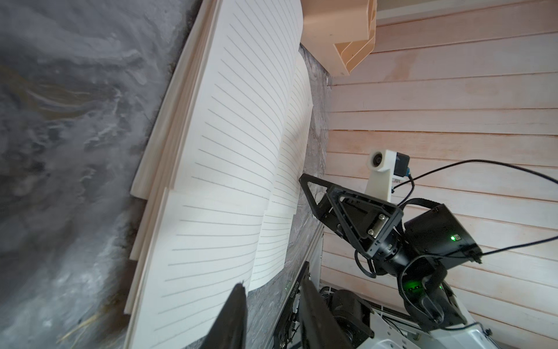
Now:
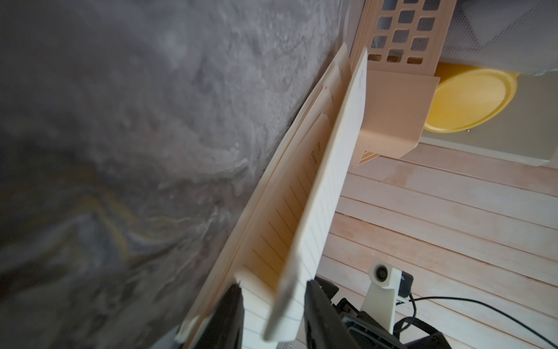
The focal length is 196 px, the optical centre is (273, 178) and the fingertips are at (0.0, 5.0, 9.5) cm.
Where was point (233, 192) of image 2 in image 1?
[135, 80]
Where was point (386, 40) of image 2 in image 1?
out of view
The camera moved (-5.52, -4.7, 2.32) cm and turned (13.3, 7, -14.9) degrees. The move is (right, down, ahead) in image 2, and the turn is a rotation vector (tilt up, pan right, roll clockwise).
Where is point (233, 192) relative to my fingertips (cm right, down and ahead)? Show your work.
In image 1: (135, 80)
Lens distortion: small
With the camera's turn undone = (135, 80) rotated by (-13.3, -7, 14.9) degrees = (138, 92)
Disparity in y = 92 - 192 = -100 px
Pixels from centre = 92 - 178 = -86 px
Depth = (focal length * move down - pixels from centre * move ahead) / disparity = (196 * (-4.7) - (-86) * 2.32) / (-100) = (-921.2 - (-199.52)) / (-100) = -721.68 / (-100) = 7.2 cm
Right of the camera = (x - centre x) * depth / focal length = (233 - 273) * 7.2 / 196 = -1.5 cm
Down from the camera = (y - centre y) * depth / focal length = (192 - 178) * 7.2 / 196 = 0.5 cm
Offset = (right, down, depth) - fingertips = (-1.5, 0.5, 7.2) - (0.0, 5.0, 9.5) = (-1.5, -4.5, -2.3) cm
Between the fingers? no
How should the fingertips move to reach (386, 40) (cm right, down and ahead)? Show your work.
In image 1: out of view, so can't triangulate
Estimated depth: about 22.1 cm
Right of the camera: about 12.7 cm
Down from the camera: about -14.7 cm
Offset = (right, down, depth) - fingertips = (12.7, -14.7, 22.1) - (0.0, 5.0, 9.5) = (12.7, -19.7, 12.6) cm
Between the fingers? no
